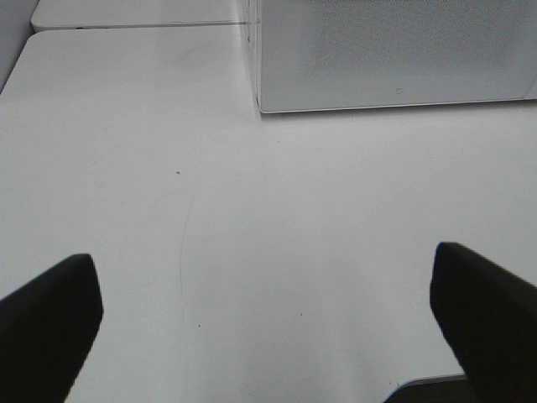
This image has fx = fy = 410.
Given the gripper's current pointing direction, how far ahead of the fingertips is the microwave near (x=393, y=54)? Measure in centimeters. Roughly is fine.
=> 40 centimetres
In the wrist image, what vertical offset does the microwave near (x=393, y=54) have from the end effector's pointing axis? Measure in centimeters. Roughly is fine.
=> up: 4 centimetres
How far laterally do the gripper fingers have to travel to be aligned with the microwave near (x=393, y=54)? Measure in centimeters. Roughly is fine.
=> right: 15 centimetres
